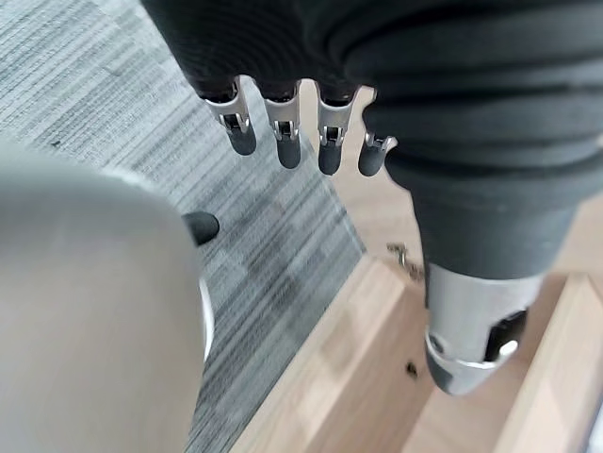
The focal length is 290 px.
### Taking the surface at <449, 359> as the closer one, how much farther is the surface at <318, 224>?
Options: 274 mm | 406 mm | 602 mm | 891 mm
602 mm

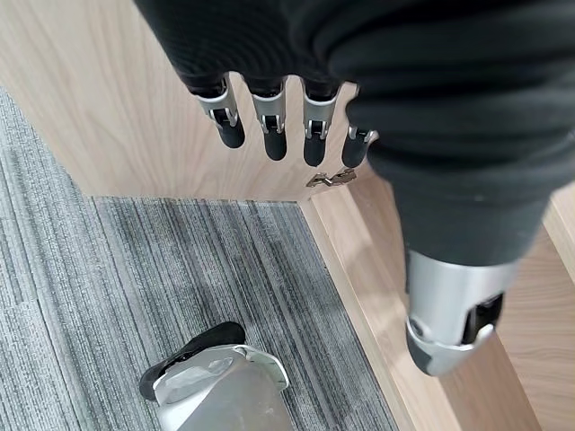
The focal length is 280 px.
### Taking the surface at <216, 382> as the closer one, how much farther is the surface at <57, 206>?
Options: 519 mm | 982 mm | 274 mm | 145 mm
274 mm

